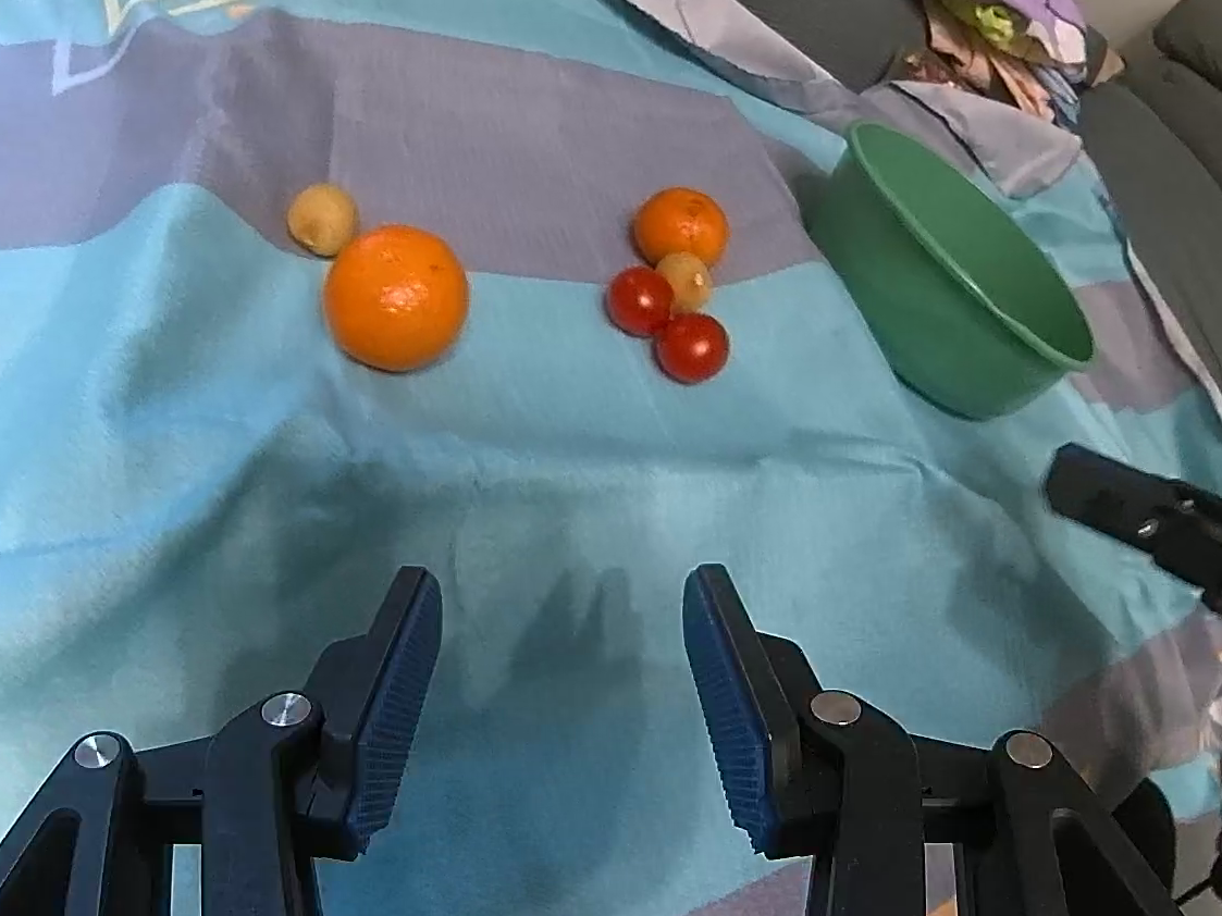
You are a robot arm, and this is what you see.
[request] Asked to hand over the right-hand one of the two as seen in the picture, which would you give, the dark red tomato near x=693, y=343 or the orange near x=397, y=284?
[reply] The dark red tomato.
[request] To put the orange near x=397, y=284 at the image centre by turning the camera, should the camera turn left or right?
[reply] Left.
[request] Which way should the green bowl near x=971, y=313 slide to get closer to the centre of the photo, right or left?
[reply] Left.
